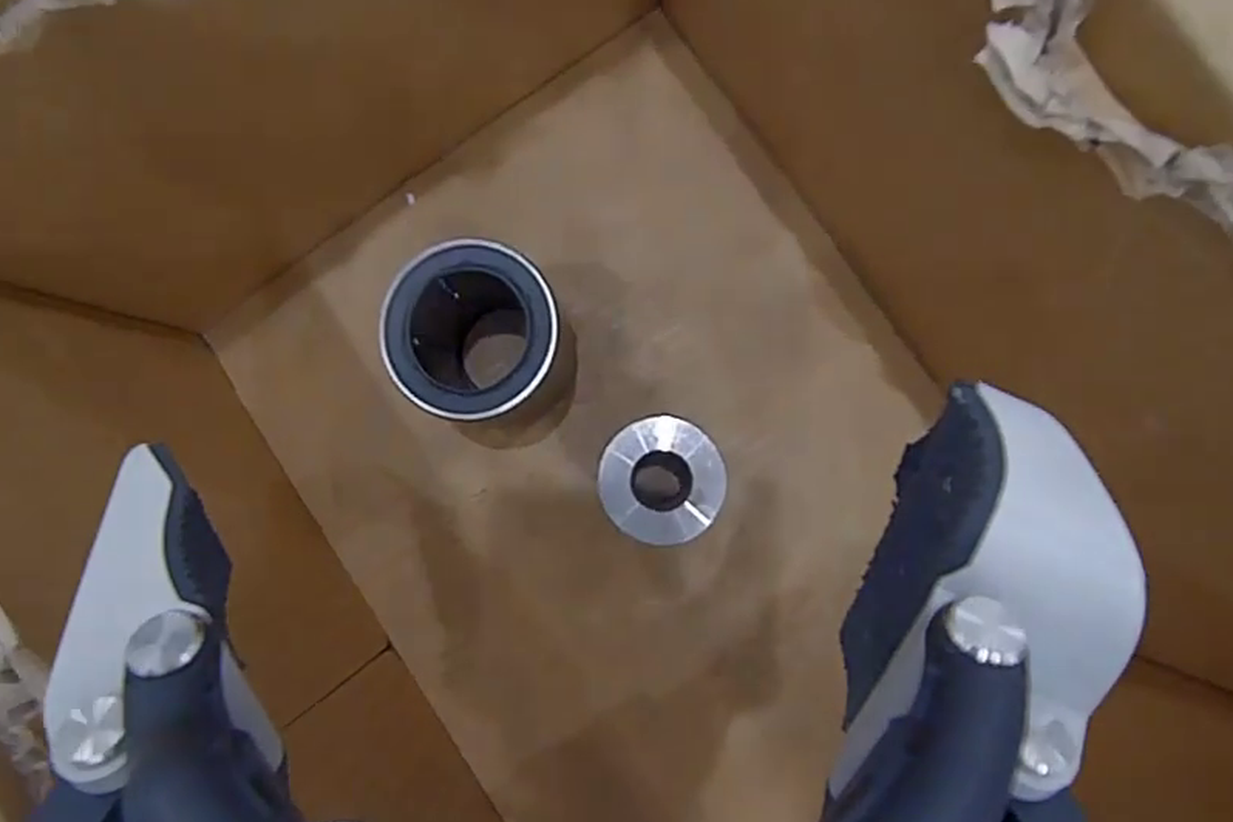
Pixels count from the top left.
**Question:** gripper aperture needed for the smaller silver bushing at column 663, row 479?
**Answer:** I'd say 1.5 inches.

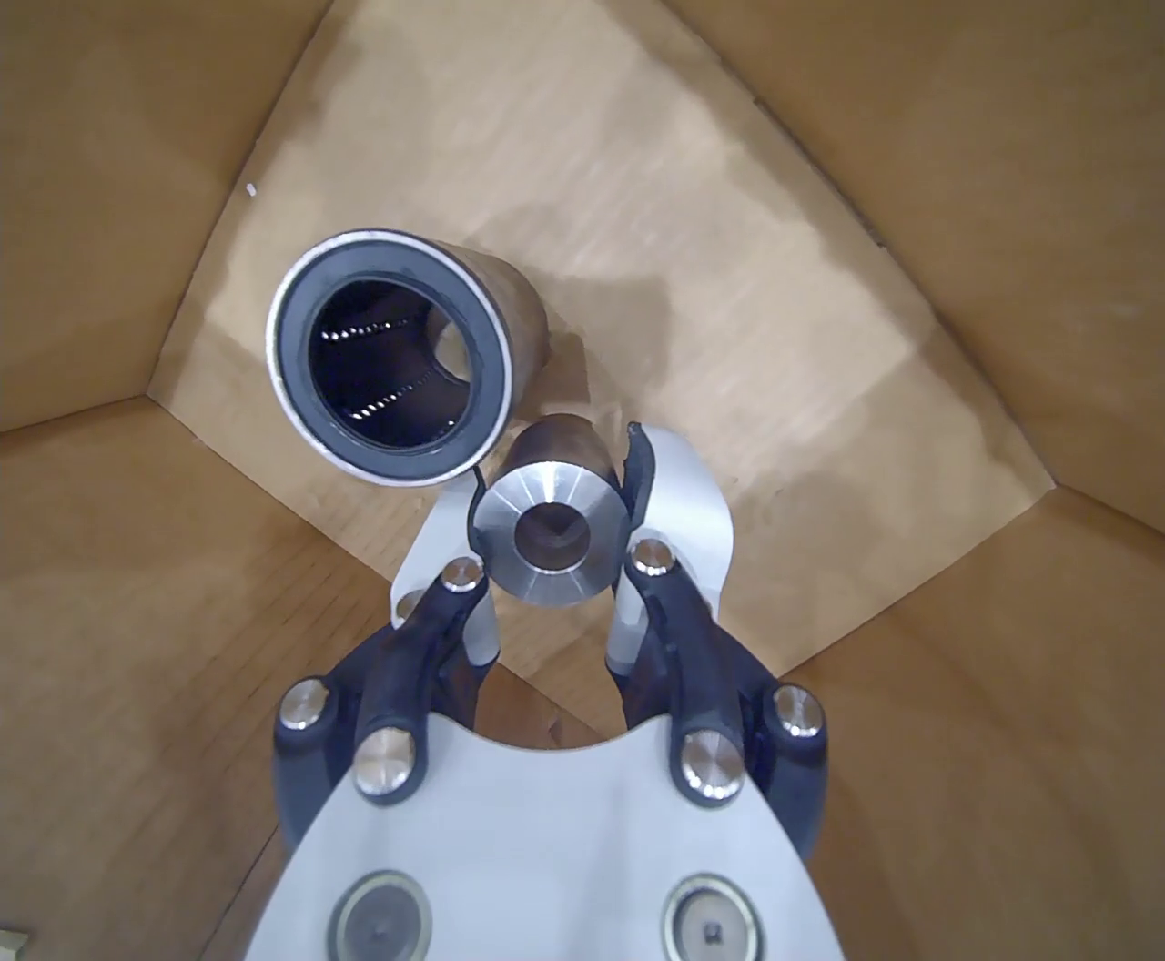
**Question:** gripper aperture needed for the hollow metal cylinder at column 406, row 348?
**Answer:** I'd say 1.9 inches.

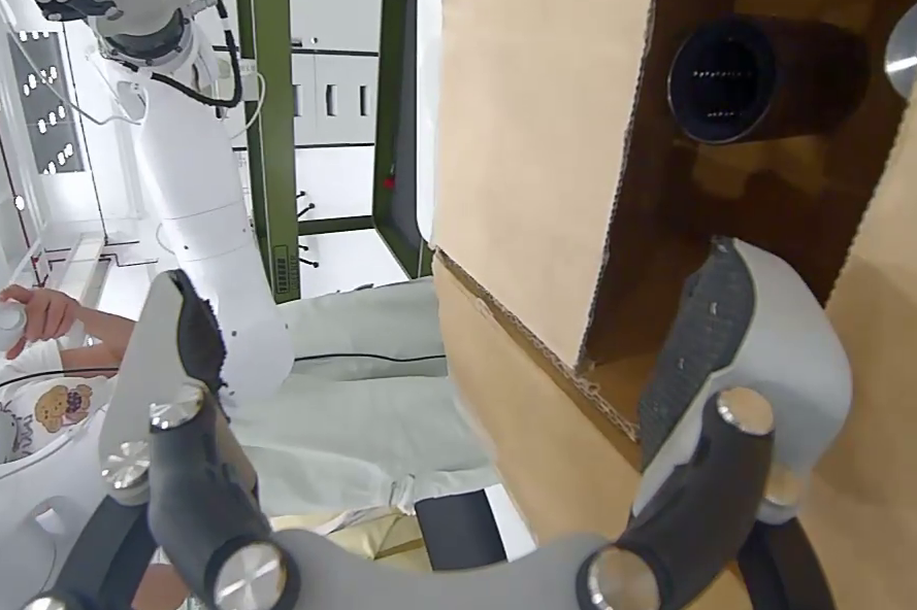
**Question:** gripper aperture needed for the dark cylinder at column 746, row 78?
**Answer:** I'd say 1.8 inches.

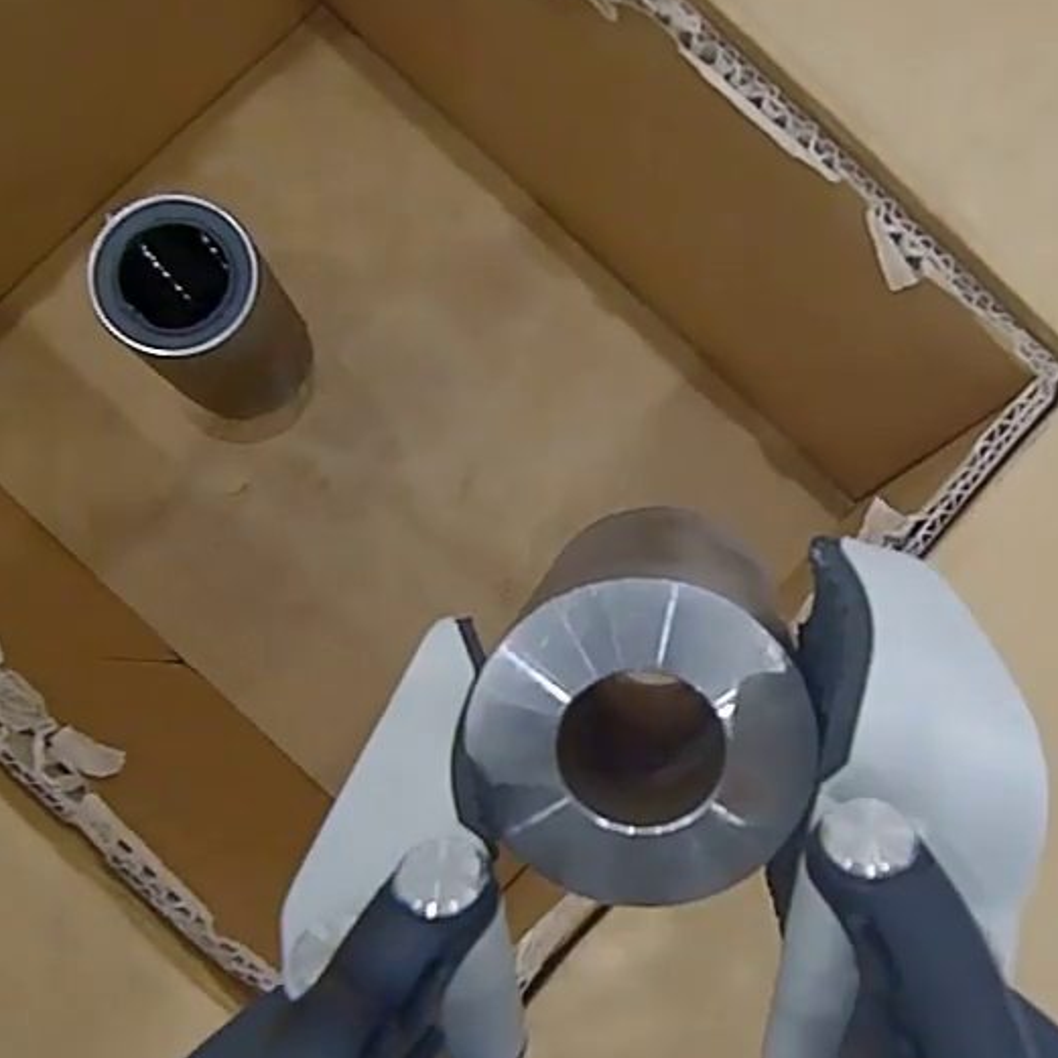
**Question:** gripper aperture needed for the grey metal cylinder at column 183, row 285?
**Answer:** I'd say 1.9 inches.

